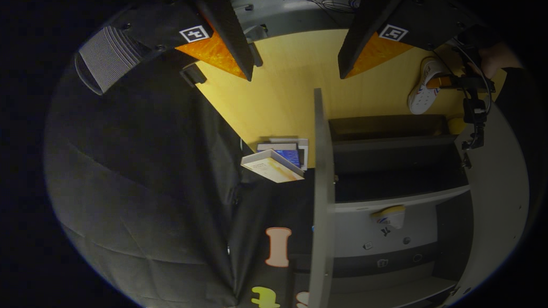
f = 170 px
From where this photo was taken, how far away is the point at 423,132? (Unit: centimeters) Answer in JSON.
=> {"result_cm": 52}
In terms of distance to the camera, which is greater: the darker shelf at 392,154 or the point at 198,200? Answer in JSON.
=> {"result": "point at 198,200"}
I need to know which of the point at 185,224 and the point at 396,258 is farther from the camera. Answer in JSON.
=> {"result": "point at 185,224"}
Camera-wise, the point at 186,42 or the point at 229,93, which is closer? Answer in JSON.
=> {"result": "point at 186,42"}
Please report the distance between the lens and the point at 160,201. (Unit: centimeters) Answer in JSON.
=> {"result_cm": 59}
